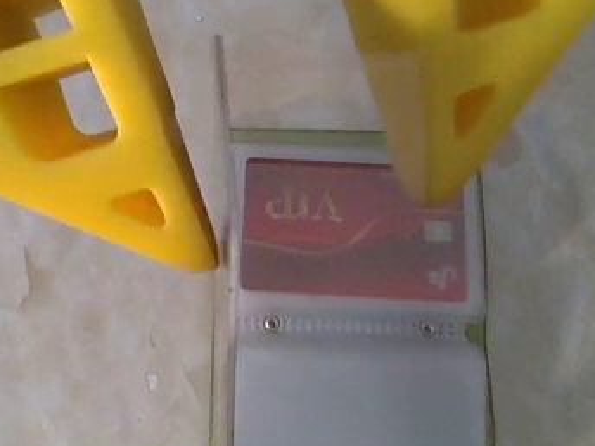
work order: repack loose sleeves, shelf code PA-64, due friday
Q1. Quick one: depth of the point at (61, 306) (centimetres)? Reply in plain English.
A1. About 25.7 centimeters.

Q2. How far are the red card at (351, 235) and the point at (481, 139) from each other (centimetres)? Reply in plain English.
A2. That's roughly 18.3 centimeters.

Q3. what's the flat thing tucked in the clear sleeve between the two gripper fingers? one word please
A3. card

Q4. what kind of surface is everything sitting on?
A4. it's a pale beige, marbled-looking surface with some worn spots.

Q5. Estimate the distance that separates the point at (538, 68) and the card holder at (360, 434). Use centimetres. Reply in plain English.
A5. 19.6 centimeters or so.

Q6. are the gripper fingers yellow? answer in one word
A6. yes

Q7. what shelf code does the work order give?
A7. the shelf code is PA-64.

